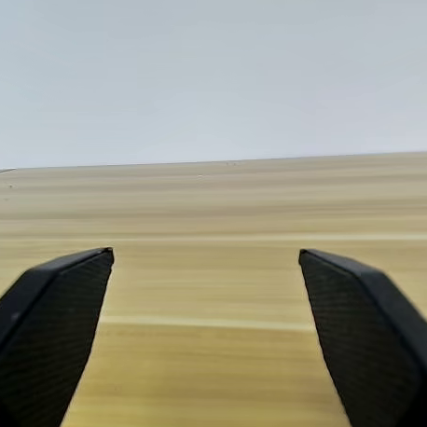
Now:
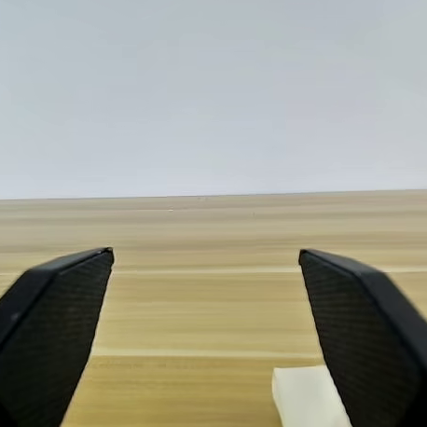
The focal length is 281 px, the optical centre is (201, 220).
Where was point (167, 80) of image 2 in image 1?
[196, 32]
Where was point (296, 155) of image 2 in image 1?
[339, 113]
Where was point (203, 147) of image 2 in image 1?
[235, 108]
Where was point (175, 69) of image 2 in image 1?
[205, 18]
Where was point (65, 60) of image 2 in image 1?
[86, 14]
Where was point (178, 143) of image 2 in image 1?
[207, 103]
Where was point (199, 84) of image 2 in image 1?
[231, 34]
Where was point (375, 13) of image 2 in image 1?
out of view
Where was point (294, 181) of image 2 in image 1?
[334, 143]
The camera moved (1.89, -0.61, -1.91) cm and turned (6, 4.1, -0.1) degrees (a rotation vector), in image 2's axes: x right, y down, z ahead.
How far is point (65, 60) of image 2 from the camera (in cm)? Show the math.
Match in image 1: (86, 14)
Lens distortion: small
With the camera's turn undone = (86, 14) rotated by (-6, -4.1, 0.1) degrees = (71, 51)
Disparity in y = 51 − 60 = -9 px, too small to triangulate
Depth by eye ≈ 50.9 cm
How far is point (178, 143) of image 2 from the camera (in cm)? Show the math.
Match in image 1: (207, 103)
Lens distortion: small
With the camera's turn undone = (207, 103) rotated by (-6, -4.1, 0.1) degrees = (187, 136)
Disparity in x = 187 − 178 = 9 px, too small to triangulate
Depth by eye ≈ 54.3 cm
